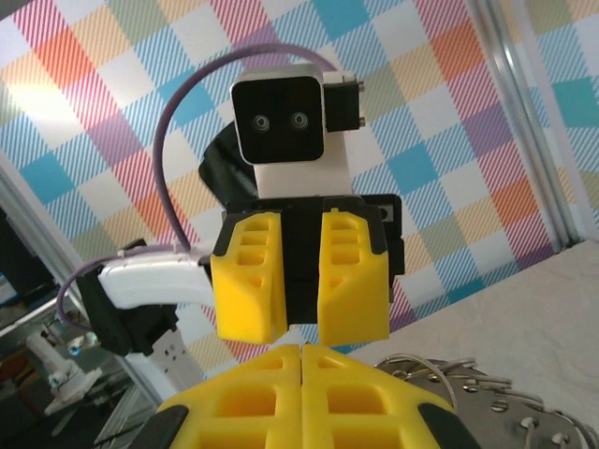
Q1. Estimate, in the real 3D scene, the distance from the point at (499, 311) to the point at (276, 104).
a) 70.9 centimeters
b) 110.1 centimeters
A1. a)

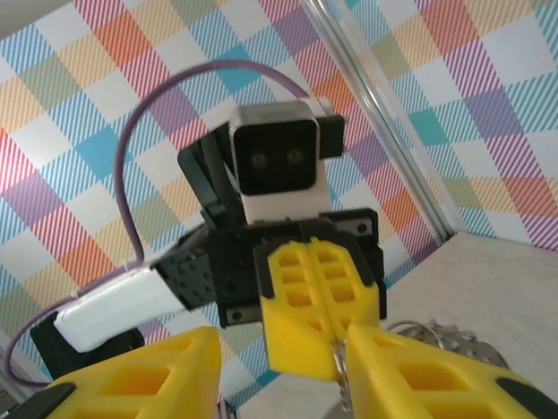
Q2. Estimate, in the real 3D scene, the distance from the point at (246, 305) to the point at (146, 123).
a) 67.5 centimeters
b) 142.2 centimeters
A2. a)

